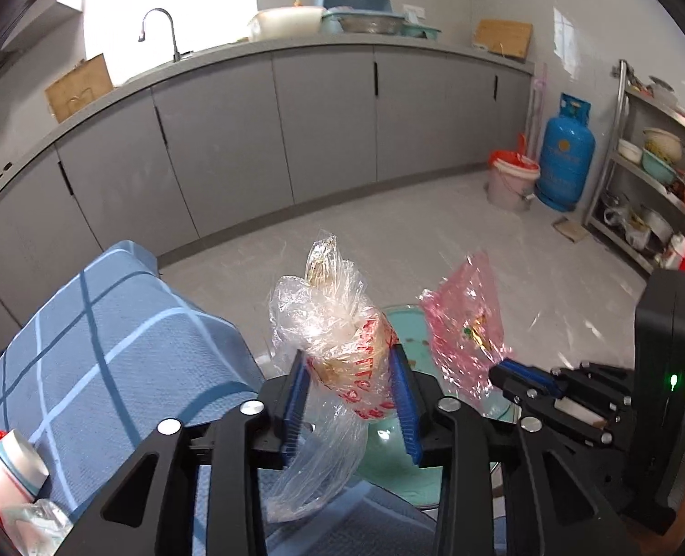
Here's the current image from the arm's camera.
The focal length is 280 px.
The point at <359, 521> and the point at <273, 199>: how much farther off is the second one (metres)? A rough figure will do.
About 1.00 metres.
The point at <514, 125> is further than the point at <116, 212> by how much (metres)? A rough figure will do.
About 0.58 metres.
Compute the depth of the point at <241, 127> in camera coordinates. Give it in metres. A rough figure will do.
About 0.85 metres.
